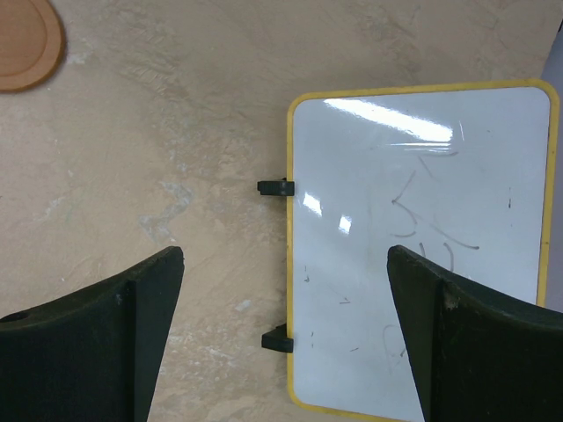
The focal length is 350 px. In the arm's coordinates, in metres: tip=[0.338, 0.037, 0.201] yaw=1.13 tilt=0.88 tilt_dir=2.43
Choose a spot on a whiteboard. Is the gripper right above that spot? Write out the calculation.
Whiteboard: at (435, 171)
Spot straight below the gripper: (224, 222)
Offset right in the image ≈ 0.159 m
Offset up in the image ≈ 0.044 m
Image right, in the arm's axes = (cos(yaw), sin(yaw)) = (cos(1.13), sin(1.13)) = (0.427, 0.904)
Image up, in the arm's axes = (-sin(yaw), cos(yaw)) = (-0.904, 0.427)
Move = offset right · image right + offset up · image up = 0.159 · (0.427, 0.904) + 0.044 · (-0.904, 0.427) = (0.028, 0.163) m
Target = tip + move = (0.338, 0.037) + (0.028, 0.163) = (0.366, 0.200) m
Length of the move = √(0.028² + 0.163²) = 0.165 m
Lined up (within 0.02 m)? 0.165 ≥ 0.02, so no
